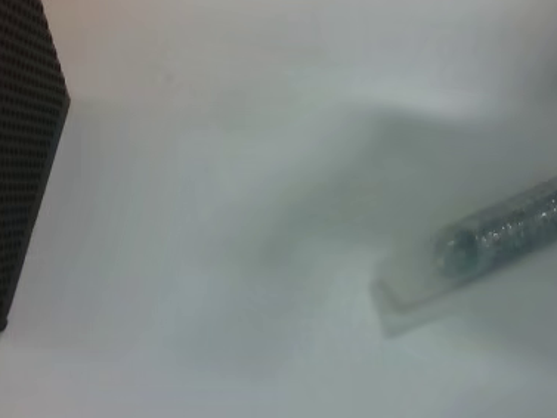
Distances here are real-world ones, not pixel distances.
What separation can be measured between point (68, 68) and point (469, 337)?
13.6 centimetres

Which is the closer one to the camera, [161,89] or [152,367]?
[152,367]

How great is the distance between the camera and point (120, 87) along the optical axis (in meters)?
0.261

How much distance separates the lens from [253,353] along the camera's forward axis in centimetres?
22.4

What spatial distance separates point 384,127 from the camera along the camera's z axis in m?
0.257

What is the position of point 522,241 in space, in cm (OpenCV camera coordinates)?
(6.3, 0.8, 23.3)

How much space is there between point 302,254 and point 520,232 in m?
0.057

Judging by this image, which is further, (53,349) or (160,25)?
(160,25)

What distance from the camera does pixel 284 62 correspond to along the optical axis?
267mm

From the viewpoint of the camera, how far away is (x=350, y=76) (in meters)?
0.265

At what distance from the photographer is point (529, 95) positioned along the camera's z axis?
0.263 m

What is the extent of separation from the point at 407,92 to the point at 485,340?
7.8 centimetres

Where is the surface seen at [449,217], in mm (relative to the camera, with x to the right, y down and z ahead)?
(46, 2, 244)

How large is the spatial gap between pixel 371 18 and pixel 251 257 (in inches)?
3.45

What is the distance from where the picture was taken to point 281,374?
221 millimetres

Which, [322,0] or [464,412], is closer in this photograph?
[464,412]

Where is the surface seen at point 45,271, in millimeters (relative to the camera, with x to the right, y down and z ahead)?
(-60, 16, 233)

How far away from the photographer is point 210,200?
9.61 inches

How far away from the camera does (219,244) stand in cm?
23.8

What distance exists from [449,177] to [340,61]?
0.160 ft
